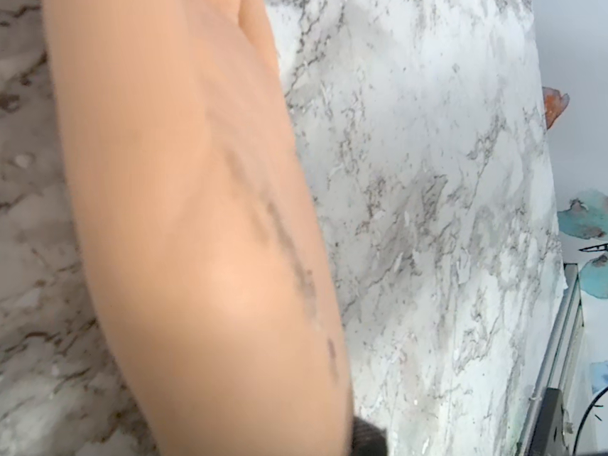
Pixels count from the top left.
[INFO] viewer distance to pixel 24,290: 0.083m.
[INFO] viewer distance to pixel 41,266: 0.086m.
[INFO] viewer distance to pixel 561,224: 0.613m.
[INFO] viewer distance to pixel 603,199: 0.587m.
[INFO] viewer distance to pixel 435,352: 0.252m.
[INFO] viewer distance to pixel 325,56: 0.179m.
